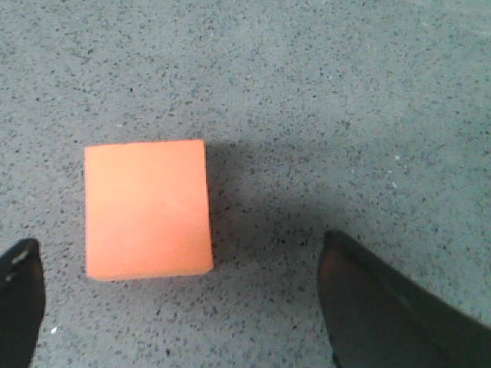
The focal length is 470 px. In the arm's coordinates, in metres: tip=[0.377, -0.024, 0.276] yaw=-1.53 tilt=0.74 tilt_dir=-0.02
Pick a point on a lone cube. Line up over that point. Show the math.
Lone cube: at (149, 210)
Going straight down, the gripper lands at: (176, 306)
Gap right in the picture ≈ -0.014 m
Gap up in the picture ≈ 0.040 m
Picture right, in the arm's axes = (cos(yaw), sin(yaw)) = (cos(-1.53), sin(-1.53)) = (0.041, -0.999)
Picture up, in the arm's axes = (-sin(yaw), cos(yaw)) = (0.999, 0.041)
Move = gap right × picture right + gap up × picture up = -0.014 × (0.041, -0.999) + 0.040 × (0.999, 0.041) = (0.039, 0.016) m
Target = tip + move = (0.377, -0.024) + (0.039, 0.016) = (0.416, -0.008) m
Distance to move = √(0.039² + 0.016²) = 0.042 m
Lined up before the move (within 0.02 m)? 0.042 ≥ 0.02, so no
